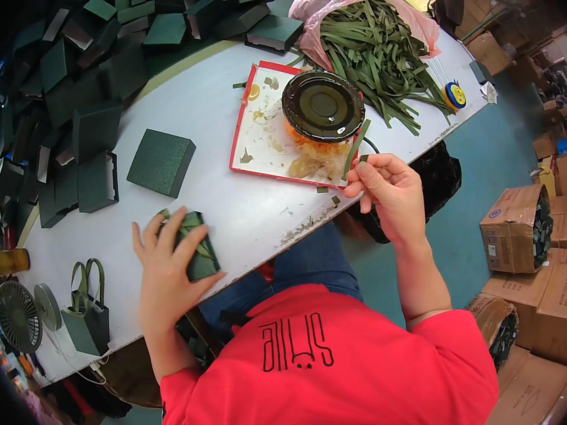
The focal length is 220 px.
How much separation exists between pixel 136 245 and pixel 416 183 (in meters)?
0.378

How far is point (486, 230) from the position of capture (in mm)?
1045

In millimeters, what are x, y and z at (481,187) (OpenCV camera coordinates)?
(1527, -198, 1152)

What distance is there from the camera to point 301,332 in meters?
0.242

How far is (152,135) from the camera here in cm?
28.8

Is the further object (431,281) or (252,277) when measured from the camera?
(252,277)

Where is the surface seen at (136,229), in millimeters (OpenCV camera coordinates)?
(-217, 25, 267)

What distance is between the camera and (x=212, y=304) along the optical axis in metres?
0.451

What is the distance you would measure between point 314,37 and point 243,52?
0.140m

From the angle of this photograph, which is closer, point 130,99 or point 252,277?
point 130,99

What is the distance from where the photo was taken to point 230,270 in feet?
1.059

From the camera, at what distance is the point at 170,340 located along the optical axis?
23.7cm

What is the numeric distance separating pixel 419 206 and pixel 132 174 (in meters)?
0.412

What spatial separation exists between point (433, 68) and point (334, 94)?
1.330 feet

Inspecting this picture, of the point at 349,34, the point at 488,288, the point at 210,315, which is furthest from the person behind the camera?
the point at 488,288

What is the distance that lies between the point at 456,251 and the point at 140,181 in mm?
1613

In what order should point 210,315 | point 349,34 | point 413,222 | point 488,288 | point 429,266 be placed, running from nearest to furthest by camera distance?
point 413,222, point 429,266, point 349,34, point 210,315, point 488,288

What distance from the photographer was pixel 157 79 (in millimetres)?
324

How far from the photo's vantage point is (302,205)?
1.112ft

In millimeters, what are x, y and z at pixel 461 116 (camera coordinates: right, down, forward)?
(456, -255, 382)

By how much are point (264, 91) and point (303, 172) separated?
0.159 meters

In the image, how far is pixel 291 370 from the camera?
0.187 meters

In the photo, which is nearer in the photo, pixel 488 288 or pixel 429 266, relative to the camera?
pixel 429 266
